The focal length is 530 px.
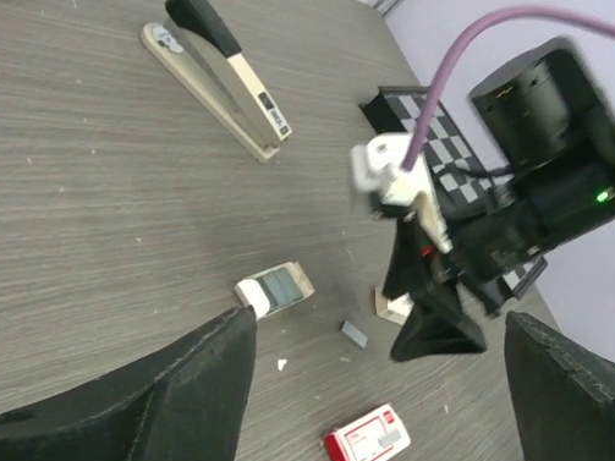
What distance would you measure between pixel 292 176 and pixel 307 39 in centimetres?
25.4

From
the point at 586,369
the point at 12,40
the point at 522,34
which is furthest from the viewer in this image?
the point at 522,34

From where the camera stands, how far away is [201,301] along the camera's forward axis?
0.377 meters

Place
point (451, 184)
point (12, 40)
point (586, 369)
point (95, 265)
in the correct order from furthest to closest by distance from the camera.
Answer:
point (451, 184), point (12, 40), point (95, 265), point (586, 369)

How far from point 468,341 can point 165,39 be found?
364mm

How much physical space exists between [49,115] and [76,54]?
0.234 ft

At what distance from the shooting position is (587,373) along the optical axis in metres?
0.086

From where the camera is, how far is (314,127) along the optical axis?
0.589 meters

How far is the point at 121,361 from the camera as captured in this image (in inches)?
12.66

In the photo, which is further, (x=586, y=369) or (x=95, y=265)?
(x=95, y=265)

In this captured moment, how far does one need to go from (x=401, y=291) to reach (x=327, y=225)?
111 mm

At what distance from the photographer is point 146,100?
17.68 inches

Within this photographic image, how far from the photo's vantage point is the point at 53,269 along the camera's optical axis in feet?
1.073

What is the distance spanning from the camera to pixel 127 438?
0.080 m

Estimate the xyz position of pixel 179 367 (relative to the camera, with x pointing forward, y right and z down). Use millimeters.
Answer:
(101, -23, 25)

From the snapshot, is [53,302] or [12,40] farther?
[12,40]

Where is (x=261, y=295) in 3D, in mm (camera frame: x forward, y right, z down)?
(391, -32, 47)

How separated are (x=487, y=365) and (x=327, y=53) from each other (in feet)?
1.442

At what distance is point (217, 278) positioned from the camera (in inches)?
15.60

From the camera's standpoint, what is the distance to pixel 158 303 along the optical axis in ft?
1.170

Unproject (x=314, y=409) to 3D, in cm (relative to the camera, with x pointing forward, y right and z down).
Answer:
(38.6, 0.6, 13.1)

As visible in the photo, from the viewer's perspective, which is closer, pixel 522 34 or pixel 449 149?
pixel 449 149

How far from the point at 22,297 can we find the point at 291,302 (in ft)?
0.582
